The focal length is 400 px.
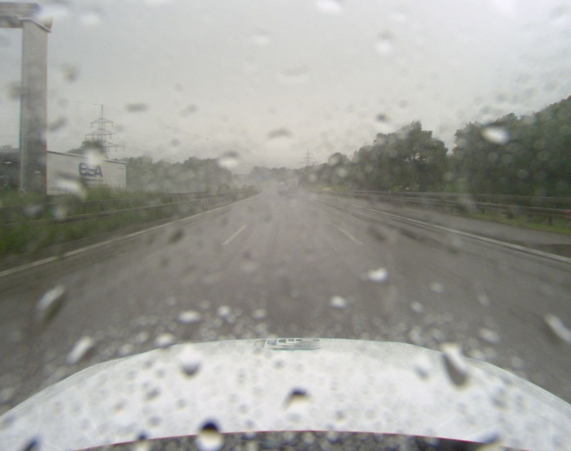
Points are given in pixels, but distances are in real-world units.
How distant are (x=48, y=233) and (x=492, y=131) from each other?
61.6m

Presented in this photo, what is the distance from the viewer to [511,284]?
6.61 metres

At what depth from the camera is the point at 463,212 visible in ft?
71.0

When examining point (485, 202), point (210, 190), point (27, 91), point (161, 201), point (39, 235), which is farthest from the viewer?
point (210, 190)

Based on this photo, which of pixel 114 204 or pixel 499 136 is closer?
pixel 114 204

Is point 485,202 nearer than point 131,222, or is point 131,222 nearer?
point 131,222

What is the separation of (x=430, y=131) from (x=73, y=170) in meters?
41.0

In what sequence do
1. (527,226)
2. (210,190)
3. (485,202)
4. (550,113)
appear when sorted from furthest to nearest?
(550,113) → (210,190) → (485,202) → (527,226)

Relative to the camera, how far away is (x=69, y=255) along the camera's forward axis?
32.5ft

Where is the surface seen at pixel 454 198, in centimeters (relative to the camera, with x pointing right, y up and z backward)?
(1019, 174, -2450)

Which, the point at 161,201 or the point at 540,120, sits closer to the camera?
the point at 161,201

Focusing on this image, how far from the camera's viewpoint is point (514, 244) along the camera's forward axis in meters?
11.0

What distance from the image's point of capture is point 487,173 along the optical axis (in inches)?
2366

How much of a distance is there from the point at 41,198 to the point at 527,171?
6472cm

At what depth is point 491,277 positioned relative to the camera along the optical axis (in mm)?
7074

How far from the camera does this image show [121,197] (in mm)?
17511

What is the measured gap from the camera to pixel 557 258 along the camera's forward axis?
8.84m

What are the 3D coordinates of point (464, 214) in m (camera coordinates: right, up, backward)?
(9.34, 0.69, -21.34)

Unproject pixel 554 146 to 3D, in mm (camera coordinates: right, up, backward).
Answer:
(39298, 11582, -58568)

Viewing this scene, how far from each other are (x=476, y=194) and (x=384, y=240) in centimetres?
1158

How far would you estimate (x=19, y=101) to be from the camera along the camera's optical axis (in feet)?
43.0

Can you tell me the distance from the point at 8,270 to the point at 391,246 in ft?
30.3

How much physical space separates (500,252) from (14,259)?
1138 centimetres
